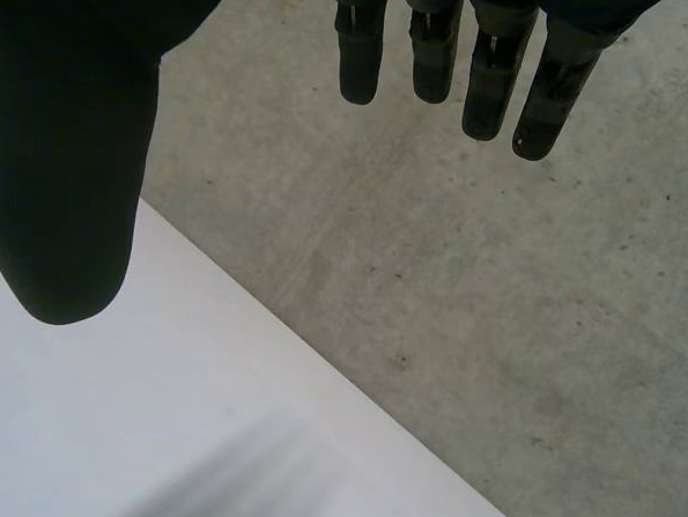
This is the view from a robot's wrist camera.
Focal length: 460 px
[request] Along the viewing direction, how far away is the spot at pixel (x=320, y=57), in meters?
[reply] 0.689 meters
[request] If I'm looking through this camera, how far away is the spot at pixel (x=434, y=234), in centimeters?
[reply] 63.6 centimeters
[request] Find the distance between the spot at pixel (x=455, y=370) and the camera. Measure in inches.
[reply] 24.7 inches
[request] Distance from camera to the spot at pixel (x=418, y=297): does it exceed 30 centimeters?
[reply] yep
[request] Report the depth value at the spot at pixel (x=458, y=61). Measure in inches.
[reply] 24.5 inches
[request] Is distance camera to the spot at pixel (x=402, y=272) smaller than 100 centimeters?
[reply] yep
